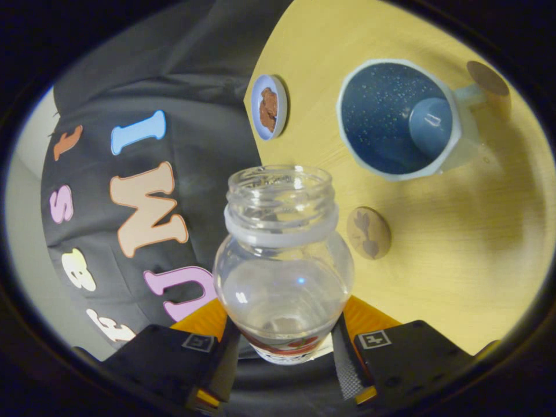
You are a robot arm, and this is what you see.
Operator: Check whether the distance from the camera to the point at x=166, y=124 exceeds 50 cm. Answer yes or no.
Robot: Yes
Operator: What's the depth of the point at x=218, y=321 in this frame? I need it in cm. Round it. Digits only.
Robot: 9
Operator: Find the real distance, not the image one, between the point at x=166, y=124 and the point at x=191, y=205. I need it in cm. Round it. Digits only.
Robot: 42
Operator: Which is further into the scene, the point at x=296, y=287 or the point at x=215, y=232?
Robot: point at x=215, y=232
